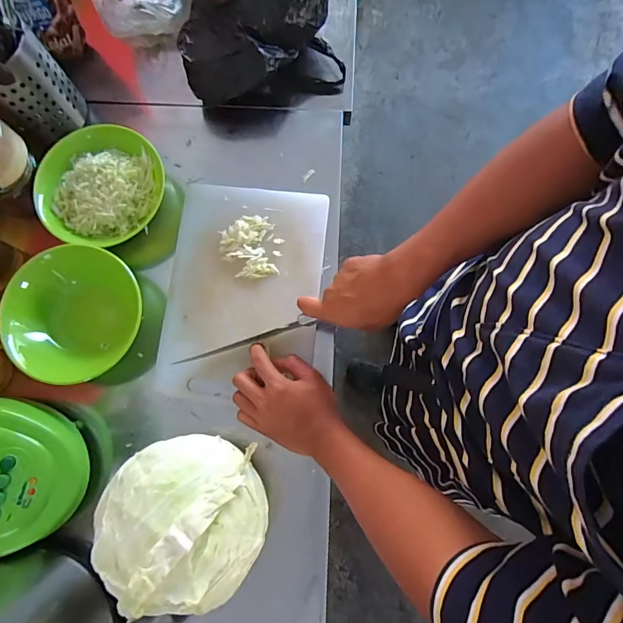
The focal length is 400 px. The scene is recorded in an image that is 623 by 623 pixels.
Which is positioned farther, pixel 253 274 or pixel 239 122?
pixel 239 122

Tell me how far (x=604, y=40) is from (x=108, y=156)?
1.868 m

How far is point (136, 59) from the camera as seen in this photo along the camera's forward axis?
64.4cm

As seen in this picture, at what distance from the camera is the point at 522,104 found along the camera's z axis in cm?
142.0

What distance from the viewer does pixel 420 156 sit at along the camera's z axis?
1425 millimetres

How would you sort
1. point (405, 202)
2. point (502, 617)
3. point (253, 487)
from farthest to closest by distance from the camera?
point (405, 202) → point (253, 487) → point (502, 617)

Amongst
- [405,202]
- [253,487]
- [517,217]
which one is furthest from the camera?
[405,202]

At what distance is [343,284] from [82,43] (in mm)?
555

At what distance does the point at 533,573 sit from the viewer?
0.255 m

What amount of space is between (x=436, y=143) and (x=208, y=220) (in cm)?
114.2

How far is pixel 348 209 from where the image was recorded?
1.403 metres

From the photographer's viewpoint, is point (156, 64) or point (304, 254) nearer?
point (304, 254)

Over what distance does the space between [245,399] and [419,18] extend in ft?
5.363

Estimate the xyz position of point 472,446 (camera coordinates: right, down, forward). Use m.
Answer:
(0.138, 0.116, 0.343)

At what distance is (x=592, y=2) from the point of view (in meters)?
1.521

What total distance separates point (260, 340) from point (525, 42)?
1669mm

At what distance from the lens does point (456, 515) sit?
1.116 ft

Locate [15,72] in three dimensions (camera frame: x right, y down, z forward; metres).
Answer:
(-0.363, -0.293, 0.489)

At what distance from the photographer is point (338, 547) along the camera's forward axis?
3.916ft

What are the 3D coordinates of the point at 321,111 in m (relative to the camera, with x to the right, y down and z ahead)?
(0.016, -0.307, 0.612)

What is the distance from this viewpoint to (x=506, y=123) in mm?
1411

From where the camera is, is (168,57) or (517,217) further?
(168,57)

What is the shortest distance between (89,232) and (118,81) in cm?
32.0
